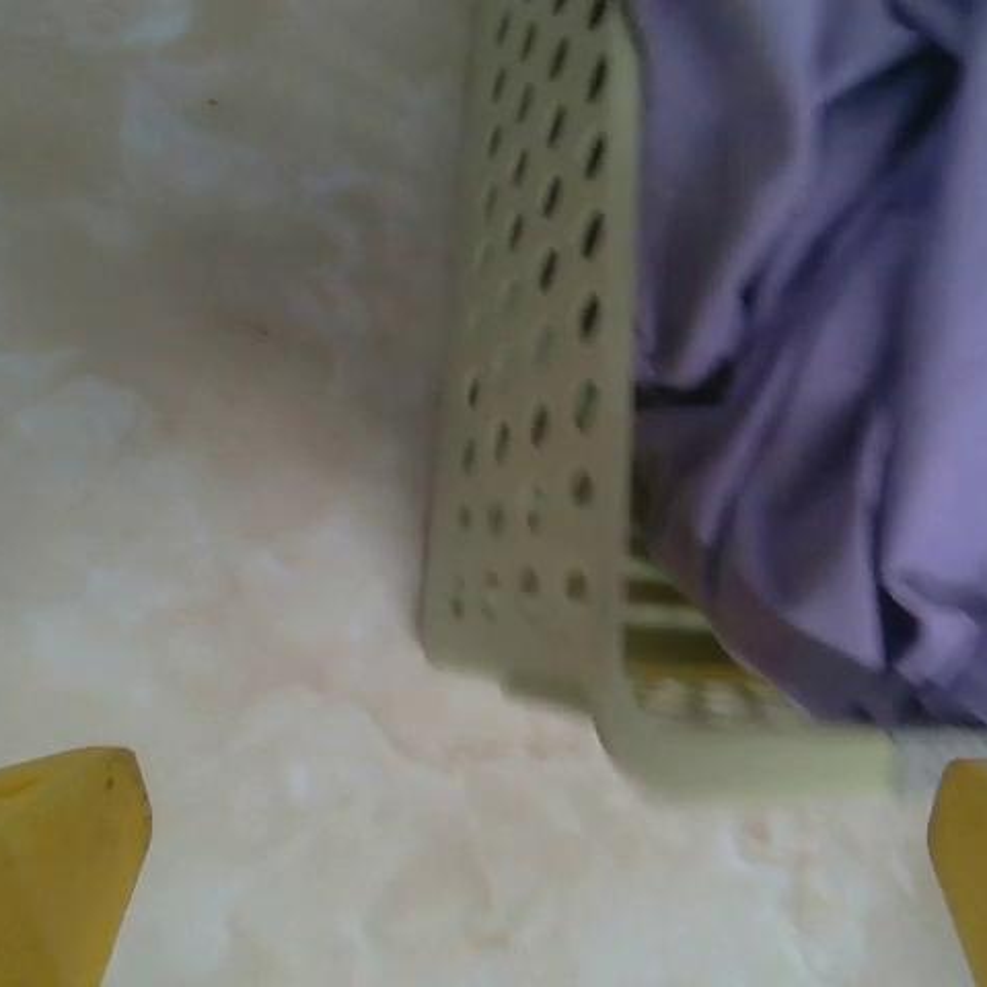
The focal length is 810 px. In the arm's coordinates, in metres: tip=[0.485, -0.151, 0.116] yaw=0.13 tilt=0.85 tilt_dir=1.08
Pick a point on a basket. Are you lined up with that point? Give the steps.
Basket: at (543, 601)
Spot straight below the gripper: (297, 734)
Error right in the picture ≈ 0.019 m
Error up in the picture ≈ 0.025 m
Picture right, in the arm's axes = (cos(yaw), sin(yaw)) = (cos(0.13), sin(0.13)) = (0.992, 0.130)
Picture up, in the arm's axes = (-sin(yaw), cos(yaw)) = (-0.130, 0.992)
Move = error right × picture right + error up × picture up = 0.019 × (0.992, 0.130) + 0.025 × (-0.130, 0.992) = (0.016, 0.027) m
Goal = tip + move = (0.485, -0.151) + (0.016, 0.027) = (0.501, -0.124) m
Length of the move = √(0.016² + 0.027²) = 0.031 m
Lined up (within 0.02 m)? 0.031 ≥ 0.02, so no
